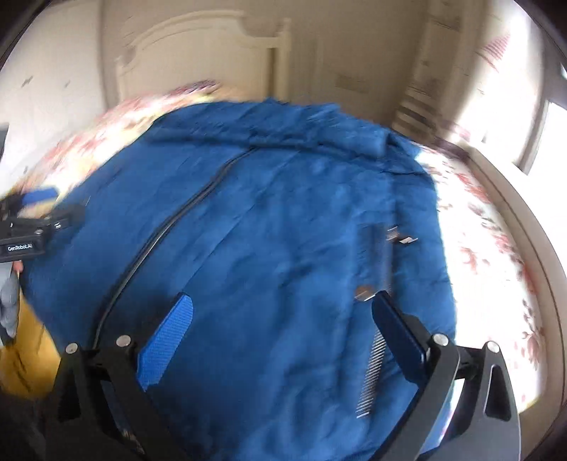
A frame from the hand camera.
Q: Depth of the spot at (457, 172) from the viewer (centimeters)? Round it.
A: That's 36 centimeters.
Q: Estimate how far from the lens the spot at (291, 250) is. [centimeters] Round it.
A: It's about 15 centimeters away.
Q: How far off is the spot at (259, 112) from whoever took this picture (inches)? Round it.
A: Depth: 13 inches.
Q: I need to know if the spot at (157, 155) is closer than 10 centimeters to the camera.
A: no
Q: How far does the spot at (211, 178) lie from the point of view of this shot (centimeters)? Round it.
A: I'd estimate 21 centimeters.
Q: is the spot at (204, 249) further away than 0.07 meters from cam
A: yes
